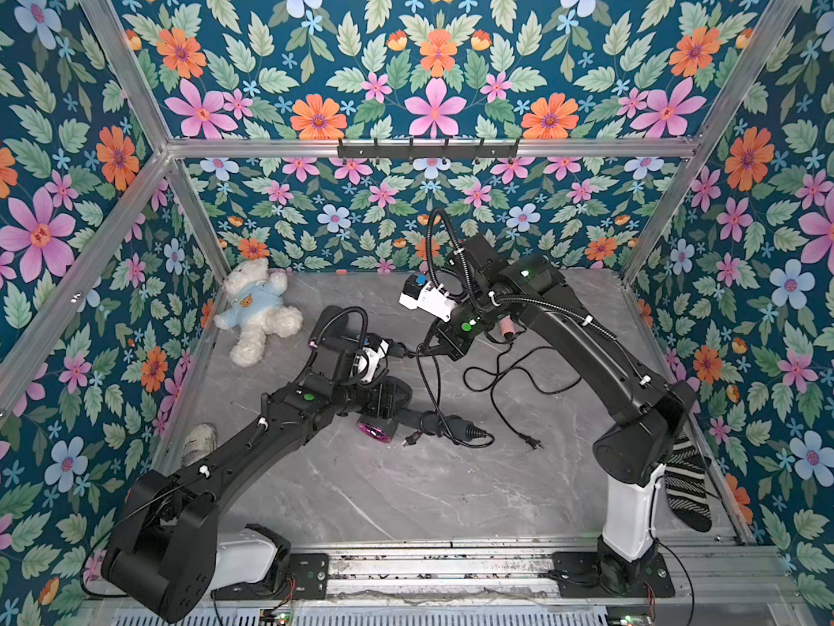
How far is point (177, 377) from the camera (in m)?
1.033
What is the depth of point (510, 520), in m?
0.816
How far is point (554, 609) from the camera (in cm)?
72.1
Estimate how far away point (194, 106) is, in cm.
89.0
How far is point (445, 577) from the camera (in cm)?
76.2
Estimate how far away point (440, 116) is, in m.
0.909
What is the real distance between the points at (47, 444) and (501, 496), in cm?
80.0
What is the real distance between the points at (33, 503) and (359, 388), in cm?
52.1
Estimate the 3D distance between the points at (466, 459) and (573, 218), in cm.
68.2
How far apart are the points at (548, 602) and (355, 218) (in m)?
0.927
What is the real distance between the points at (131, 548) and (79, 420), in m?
0.433
